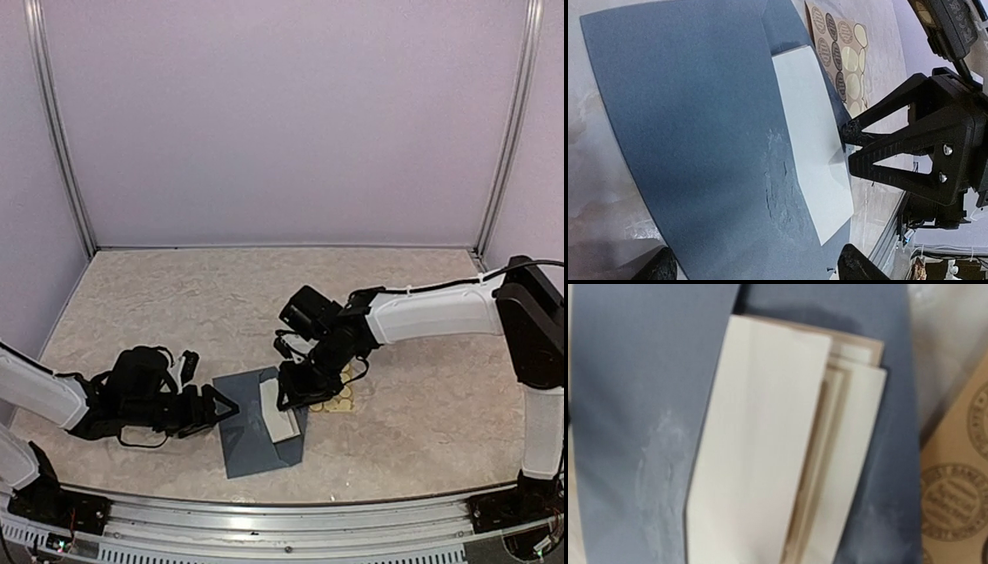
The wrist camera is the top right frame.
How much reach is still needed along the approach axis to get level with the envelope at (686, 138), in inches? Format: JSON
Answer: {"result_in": 1.2}
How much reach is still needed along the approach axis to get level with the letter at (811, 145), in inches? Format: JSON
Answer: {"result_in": 3.5}
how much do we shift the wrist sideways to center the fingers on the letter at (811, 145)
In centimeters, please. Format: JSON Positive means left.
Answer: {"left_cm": -3.8}
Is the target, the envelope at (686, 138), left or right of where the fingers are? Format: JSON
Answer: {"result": "left"}
